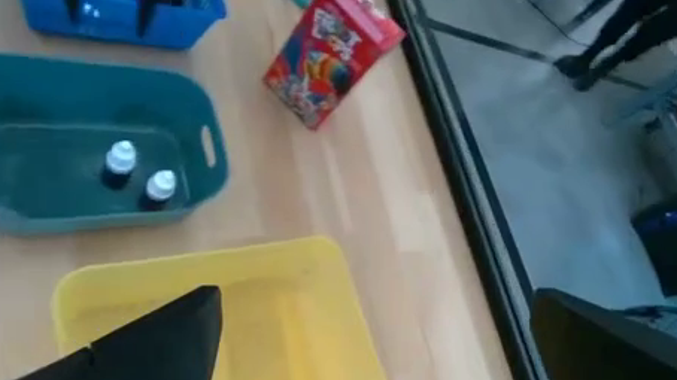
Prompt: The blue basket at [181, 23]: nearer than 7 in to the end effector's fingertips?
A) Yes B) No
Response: B)

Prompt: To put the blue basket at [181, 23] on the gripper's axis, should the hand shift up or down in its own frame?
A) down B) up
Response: B)

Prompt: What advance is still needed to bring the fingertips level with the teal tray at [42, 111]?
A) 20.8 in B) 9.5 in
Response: B)

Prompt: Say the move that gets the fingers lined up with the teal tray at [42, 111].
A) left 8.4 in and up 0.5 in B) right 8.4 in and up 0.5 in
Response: A)

